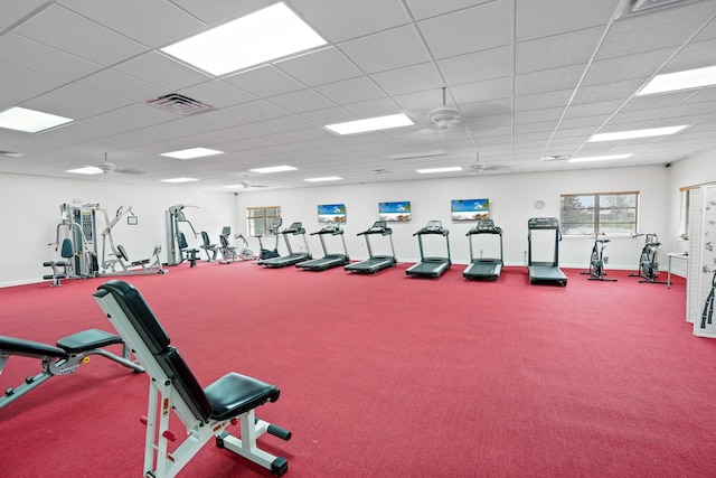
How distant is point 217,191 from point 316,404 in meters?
12.1

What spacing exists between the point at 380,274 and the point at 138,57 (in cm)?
675

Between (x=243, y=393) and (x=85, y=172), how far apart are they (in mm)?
8762

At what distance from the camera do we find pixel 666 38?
241 centimetres

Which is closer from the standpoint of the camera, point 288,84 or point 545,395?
point 545,395

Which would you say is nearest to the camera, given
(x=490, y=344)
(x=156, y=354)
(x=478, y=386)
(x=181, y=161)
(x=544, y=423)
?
(x=156, y=354)

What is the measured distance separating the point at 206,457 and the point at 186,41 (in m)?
2.78

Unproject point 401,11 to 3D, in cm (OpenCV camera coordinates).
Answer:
(27, -142, 208)

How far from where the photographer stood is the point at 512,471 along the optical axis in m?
1.83

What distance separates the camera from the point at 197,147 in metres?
5.56

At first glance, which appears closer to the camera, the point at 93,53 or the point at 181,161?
the point at 93,53

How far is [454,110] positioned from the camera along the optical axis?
345 cm

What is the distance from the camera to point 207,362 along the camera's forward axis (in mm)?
3346

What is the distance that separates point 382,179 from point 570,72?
7.60 m

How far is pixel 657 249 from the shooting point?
7.92 meters

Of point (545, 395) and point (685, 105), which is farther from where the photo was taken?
point (685, 105)

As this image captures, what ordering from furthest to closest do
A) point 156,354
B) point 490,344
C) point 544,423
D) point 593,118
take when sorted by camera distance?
point 593,118, point 490,344, point 544,423, point 156,354

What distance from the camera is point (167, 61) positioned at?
262 centimetres

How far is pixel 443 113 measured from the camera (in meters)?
3.46

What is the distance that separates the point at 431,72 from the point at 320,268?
6933mm

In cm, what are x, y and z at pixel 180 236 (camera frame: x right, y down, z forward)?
(-591, -7, 1109)

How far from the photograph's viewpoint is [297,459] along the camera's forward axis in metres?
1.96

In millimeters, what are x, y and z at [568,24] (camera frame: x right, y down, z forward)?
(1413, -1439, 2227)
